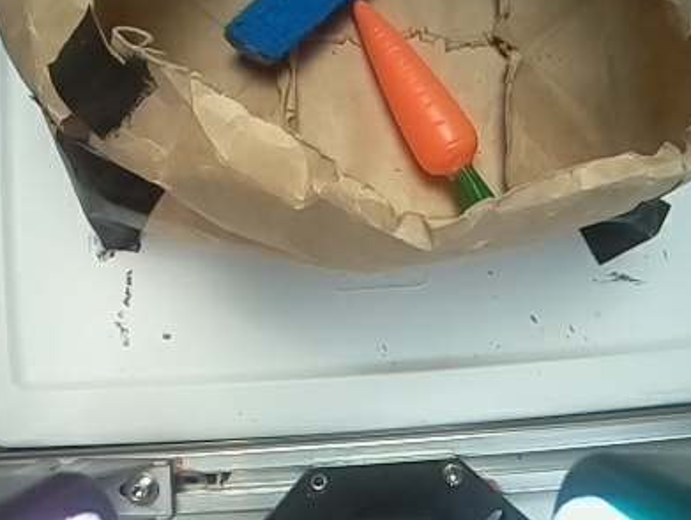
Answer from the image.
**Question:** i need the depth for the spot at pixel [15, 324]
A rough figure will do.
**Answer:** ~272mm

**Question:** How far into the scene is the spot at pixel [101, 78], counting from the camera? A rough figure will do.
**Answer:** ~183mm

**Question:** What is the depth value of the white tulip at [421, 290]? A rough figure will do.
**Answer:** This image doesn't seem to have a white tulip in it.

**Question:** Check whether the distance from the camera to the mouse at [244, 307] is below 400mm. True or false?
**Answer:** I'd need a view that shows the mouse, and this one doesn't.

